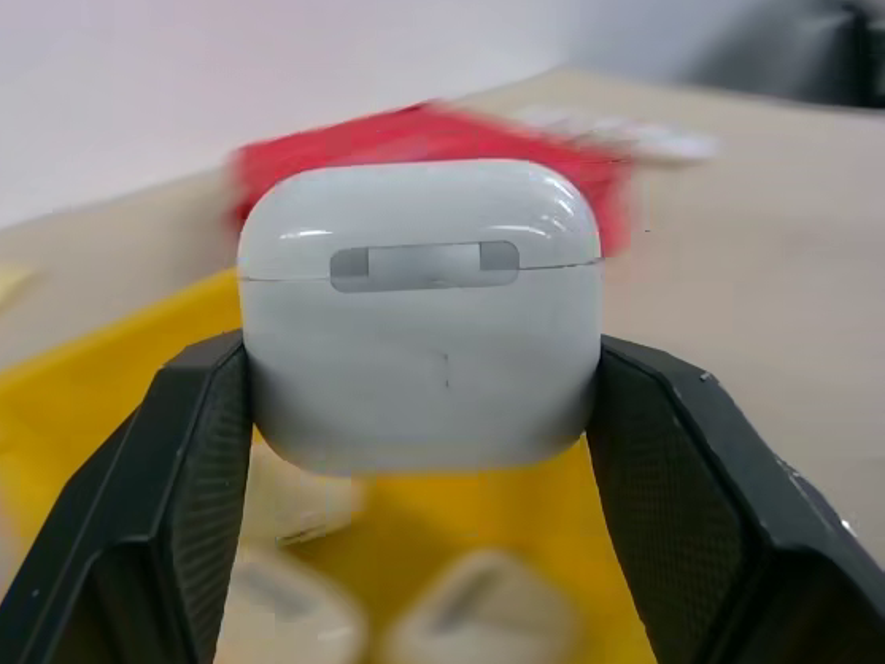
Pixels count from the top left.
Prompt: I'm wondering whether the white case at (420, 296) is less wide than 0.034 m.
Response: no

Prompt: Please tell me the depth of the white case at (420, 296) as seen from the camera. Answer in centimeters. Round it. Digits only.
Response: 8

